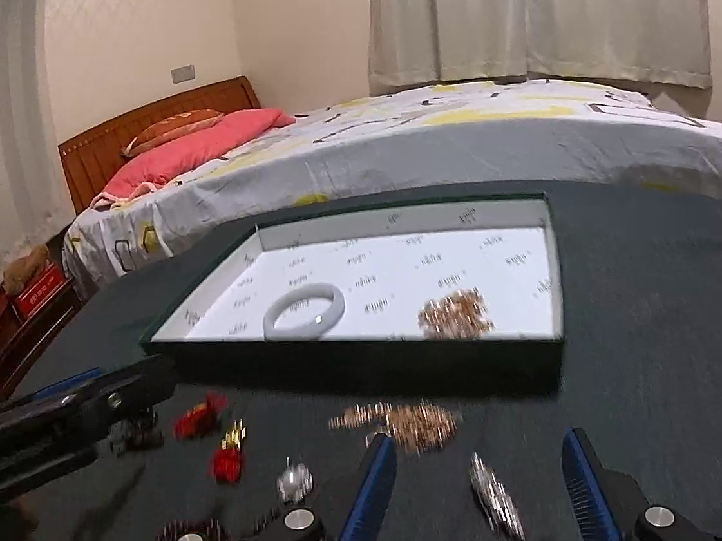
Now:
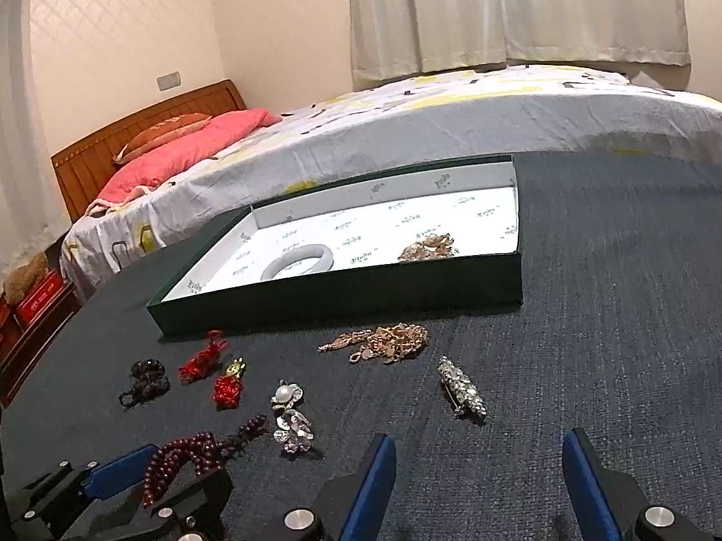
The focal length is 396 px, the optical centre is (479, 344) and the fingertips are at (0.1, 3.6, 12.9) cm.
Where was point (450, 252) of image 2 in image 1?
[480, 317]
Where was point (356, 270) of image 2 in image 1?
[379, 339]
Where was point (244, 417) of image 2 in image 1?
[246, 499]
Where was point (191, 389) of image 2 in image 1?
[187, 449]
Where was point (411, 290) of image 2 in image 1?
[437, 362]
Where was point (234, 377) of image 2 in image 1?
[234, 448]
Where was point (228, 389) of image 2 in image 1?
[228, 463]
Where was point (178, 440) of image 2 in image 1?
[177, 522]
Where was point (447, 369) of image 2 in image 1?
[480, 475]
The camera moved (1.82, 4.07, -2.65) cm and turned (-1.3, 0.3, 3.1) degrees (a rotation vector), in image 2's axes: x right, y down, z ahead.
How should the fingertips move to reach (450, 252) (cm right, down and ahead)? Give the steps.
Same point in image 1: (480, 317)
Lens distortion: small
With the camera's turn undone = (480, 317) rotated by (1.3, -0.3, -3.1) degrees = (476, 308)
Disparity in y = 308 - 252 = 56 px
Pixels from centre = 308 - 344 = -36 px
Depth = (focal length * move down - pixels from centre * move ahead) / disparity = (396 * 4.07 - (-36) * (-2.65)) / 56 = (1611.72 - 95.4) / 56 = 1516.32 / 56 = 27.1 cm
Right of the camera = (x - centre x) * depth / focal length = (450 - 479) * 27.1 / 396 = -2.0 cm
Down from the camera = (y - centre y) * depth / focal length = (252 - 344) * 27.1 / 396 = -6.3 cm
From the fingertips = (right, down, depth) - fingertips = (-2.0, -6.3, 27.1) - (0.1, 3.6, 12.9) = (-2.1, -9.9, 14.2) cm
Between the fingers? no
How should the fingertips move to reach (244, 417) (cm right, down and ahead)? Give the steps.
Same point in image 1: (246, 499)
Lens distortion: too large to triangulate
Depth ≈ 19.5 cm
Right of the camera ≈ -13.5 cm
Down from the camera ≈ 4.2 cm
From the fingertips = (right, down, depth) - fingertips = (-13.5, 4.2, 19.5) - (0.1, 3.6, 12.9) = (-13.6, 0.6, 6.6) cm
Between the fingers? no
